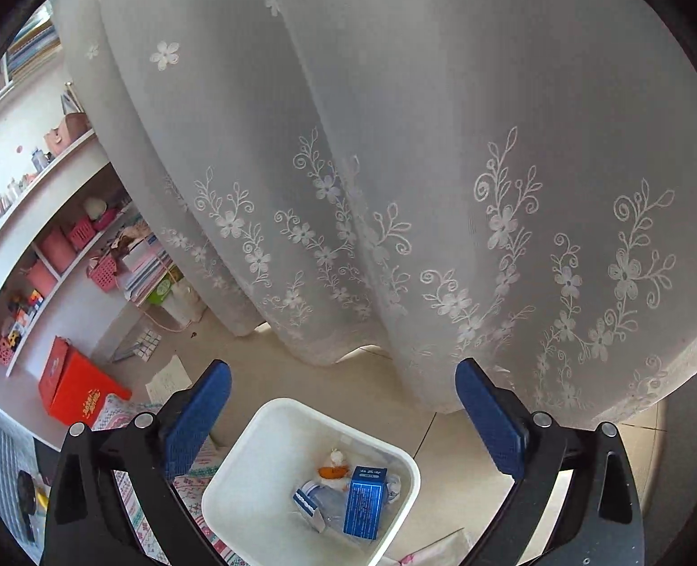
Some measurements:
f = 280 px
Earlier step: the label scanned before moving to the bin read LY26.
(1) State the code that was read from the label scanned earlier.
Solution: The label scanned earlier read LY26.
(2) Compare the depth of pixel (154, 326) and the white trash bin at (237, 496); which is closer to the camera?
Solution: For pixel (154, 326) versus the white trash bin at (237, 496), closer to the camera is the white trash bin at (237, 496).
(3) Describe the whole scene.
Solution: A two-fingered gripper with blue pads is positioned over a white bin holding a blue box, a clear plastic item and other bits of rubbish. The bin stands on a beige tiled floor in front of a pale embroidered curtain. White shelves with pink baskets, books and other belongings are on the left, with a red-orange box below them.
(4) Who's closer to the camera, the blue carton at (365, 502) or pixel (227, 168)?
Solution: Looking at the blue carton at (365, 502) and pixel (227, 168), the camera sits closer to pixel (227, 168).
(5) distance camera the orange-and-white scrap at (334, 467)
Solution: The photo places the orange-and-white scrap at (334, 467) at a depth of 17.8 in.
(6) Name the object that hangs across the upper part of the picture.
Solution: It is a pale, sheer curtain with white floral embroidery.
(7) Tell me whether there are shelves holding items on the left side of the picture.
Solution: Yes, there are white shelves holding various items on the left side.
(8) Distance between the blue carton at (365, 502) and the white trash bin at (237, 496) please
Solution: Going straight from the blue carton at (365, 502) to the white trash bin at (237, 496) covers 8.0 in.
